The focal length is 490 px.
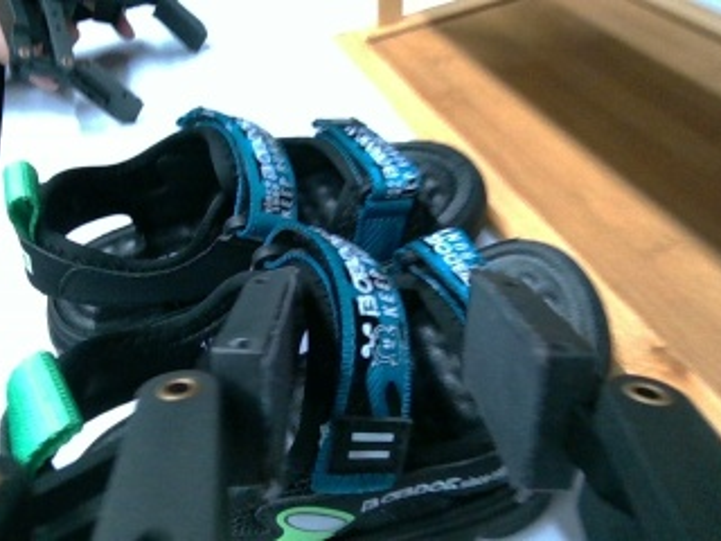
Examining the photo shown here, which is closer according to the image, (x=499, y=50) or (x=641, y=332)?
(x=641, y=332)

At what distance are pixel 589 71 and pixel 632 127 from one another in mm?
58

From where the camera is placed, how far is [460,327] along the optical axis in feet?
0.400

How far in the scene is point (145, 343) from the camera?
109 millimetres

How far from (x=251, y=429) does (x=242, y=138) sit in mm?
110

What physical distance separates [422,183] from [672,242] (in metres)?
0.111

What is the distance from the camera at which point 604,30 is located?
1.096 feet

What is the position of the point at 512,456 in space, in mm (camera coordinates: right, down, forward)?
(25, 30, 81)

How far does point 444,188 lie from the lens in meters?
0.210

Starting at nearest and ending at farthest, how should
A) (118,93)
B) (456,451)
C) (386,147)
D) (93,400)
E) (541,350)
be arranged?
(541,350)
(93,400)
(456,451)
(386,147)
(118,93)

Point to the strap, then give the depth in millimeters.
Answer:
[363, 327], 108 millimeters

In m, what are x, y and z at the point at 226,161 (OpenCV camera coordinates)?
(-0.043, -0.035, 0.155)

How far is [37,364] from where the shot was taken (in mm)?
91

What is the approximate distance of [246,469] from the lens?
0.237 ft

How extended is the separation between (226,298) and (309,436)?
45mm

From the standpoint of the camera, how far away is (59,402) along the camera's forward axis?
78mm

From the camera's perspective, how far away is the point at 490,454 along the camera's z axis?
0.114 meters
